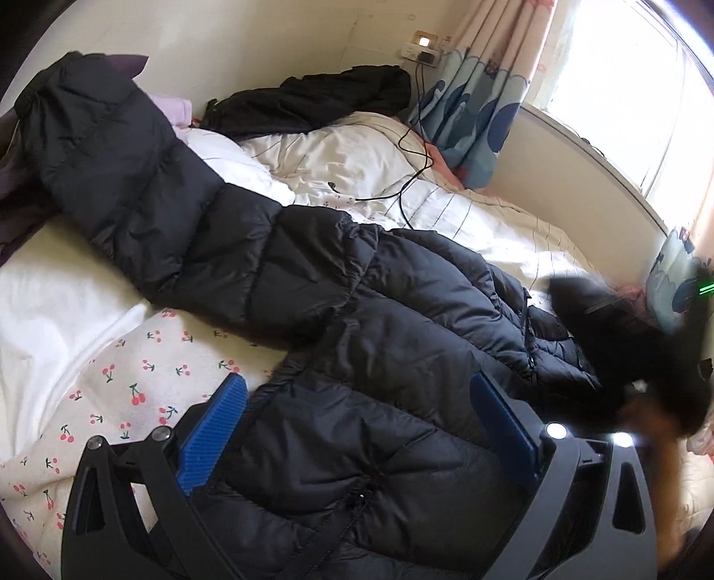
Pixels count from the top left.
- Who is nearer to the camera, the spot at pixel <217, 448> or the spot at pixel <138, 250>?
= spot at pixel <217, 448>
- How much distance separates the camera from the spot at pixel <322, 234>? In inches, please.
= 11.2
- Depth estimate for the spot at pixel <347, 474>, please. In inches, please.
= 5.6
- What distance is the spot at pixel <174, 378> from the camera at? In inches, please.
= 6.9
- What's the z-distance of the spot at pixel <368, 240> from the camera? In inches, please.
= 11.9
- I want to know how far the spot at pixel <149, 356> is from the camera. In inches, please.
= 6.8
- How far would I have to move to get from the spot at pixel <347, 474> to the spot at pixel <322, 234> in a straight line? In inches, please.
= 9.0
